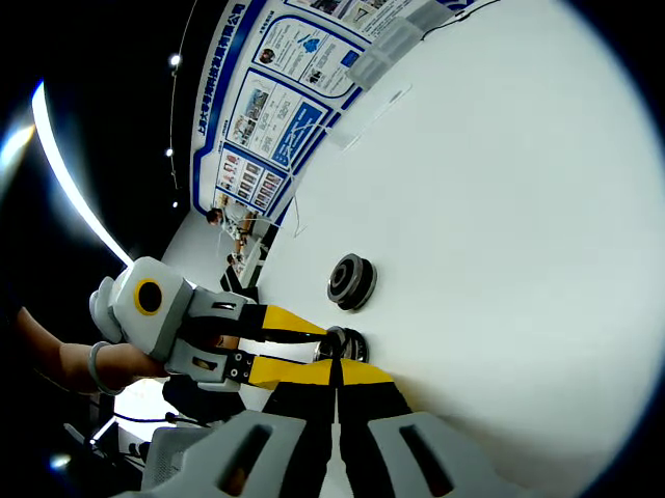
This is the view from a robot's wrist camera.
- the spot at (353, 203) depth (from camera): 28 centimeters.
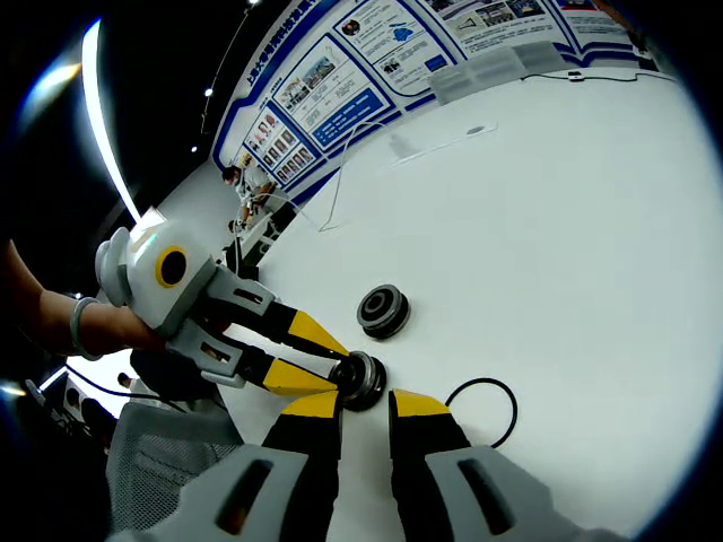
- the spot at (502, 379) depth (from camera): 11 centimeters.
